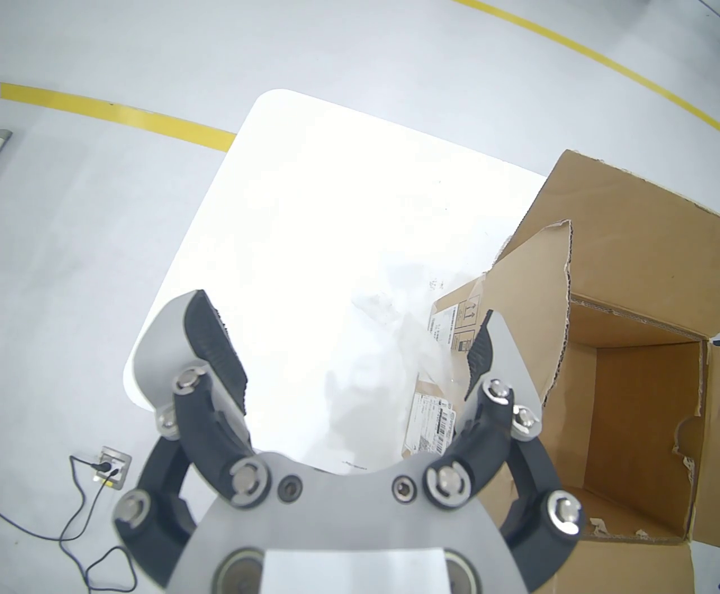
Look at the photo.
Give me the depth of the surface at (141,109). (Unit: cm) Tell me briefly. Around 114.3 centimetres.
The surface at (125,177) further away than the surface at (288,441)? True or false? true
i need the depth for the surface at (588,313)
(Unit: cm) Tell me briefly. Looks like 29.8 centimetres.
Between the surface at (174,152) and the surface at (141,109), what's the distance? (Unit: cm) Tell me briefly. Around 30.1 centimetres, point to point.
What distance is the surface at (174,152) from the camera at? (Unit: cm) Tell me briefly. Maybe 111.8 centimetres.
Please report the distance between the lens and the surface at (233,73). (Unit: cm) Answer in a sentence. Its depth is about 121.7 centimetres.
